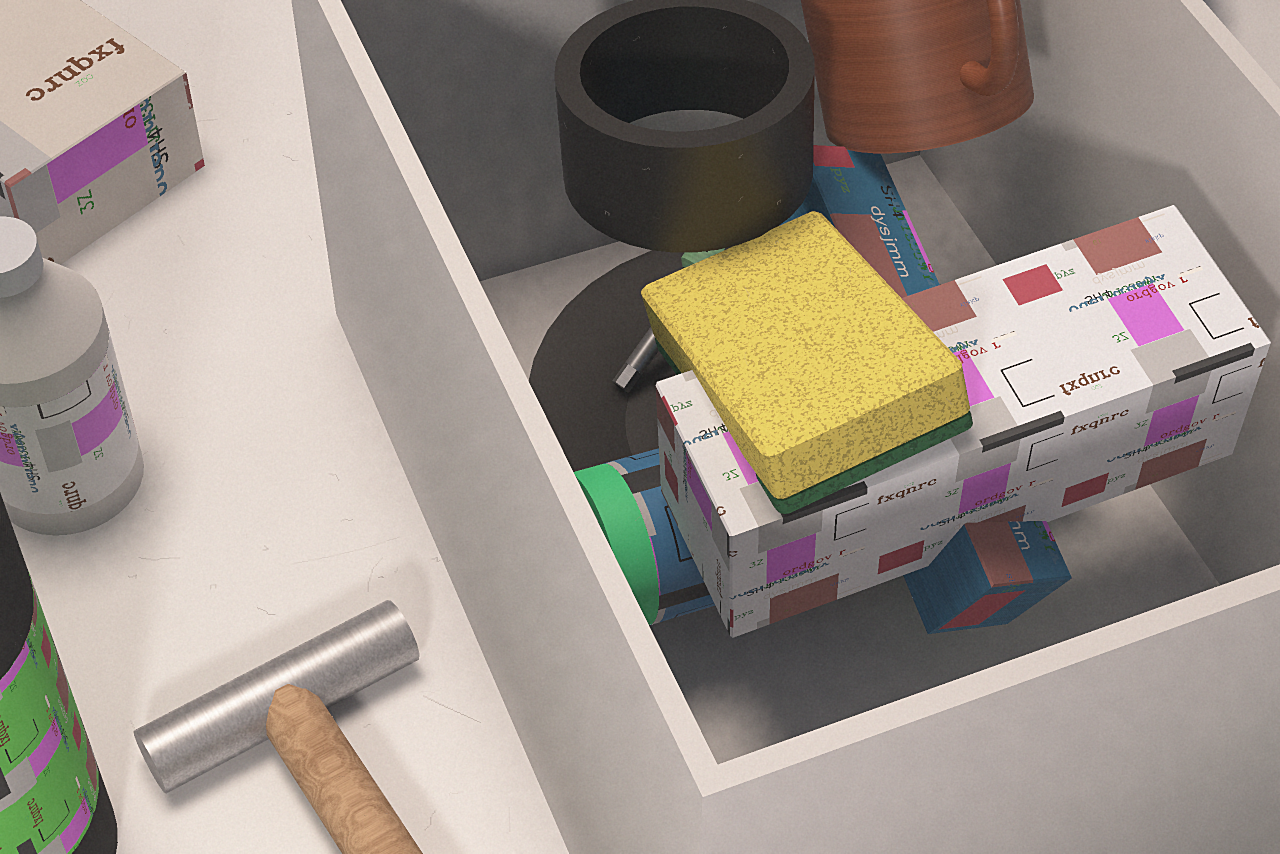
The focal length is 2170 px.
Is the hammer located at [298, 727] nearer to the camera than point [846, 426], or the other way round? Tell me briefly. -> I'd say point [846, 426].
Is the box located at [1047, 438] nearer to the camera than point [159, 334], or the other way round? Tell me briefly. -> I'd say the box located at [1047, 438].
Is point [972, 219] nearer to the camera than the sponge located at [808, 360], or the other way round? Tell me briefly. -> I'd say the sponge located at [808, 360].
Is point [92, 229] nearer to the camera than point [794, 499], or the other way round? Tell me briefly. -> I'd say point [794, 499].
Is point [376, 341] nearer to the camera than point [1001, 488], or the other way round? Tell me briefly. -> I'd say point [1001, 488].
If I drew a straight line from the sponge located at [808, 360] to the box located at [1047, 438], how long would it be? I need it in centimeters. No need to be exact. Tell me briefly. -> Estimated: 9 centimetres.
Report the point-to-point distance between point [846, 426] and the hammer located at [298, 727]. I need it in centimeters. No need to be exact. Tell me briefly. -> 25 centimetres or so.
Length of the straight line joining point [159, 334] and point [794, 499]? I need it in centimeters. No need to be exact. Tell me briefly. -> Around 38 centimetres, point to point.
